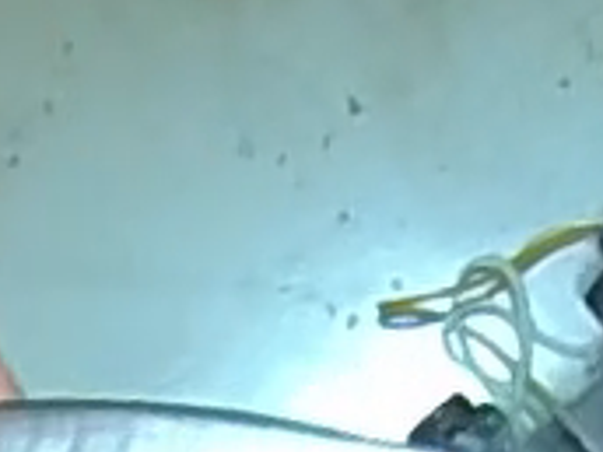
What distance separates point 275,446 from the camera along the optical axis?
19.8 centimetres

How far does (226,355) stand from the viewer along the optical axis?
0.39 m

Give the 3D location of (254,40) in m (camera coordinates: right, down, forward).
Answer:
(-0.010, -0.037, 0.399)

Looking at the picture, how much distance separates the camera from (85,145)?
0.40 m

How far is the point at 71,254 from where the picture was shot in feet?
1.29

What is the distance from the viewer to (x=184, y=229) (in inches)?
15.50

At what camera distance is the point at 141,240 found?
0.39 meters

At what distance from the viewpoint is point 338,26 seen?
0.40 m

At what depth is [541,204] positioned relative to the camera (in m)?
0.39

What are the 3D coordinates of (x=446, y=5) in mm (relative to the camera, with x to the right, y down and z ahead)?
(29, -45, 397)

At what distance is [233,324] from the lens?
0.39 meters

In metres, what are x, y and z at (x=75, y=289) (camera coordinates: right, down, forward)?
(-0.044, 0.012, 0.393)
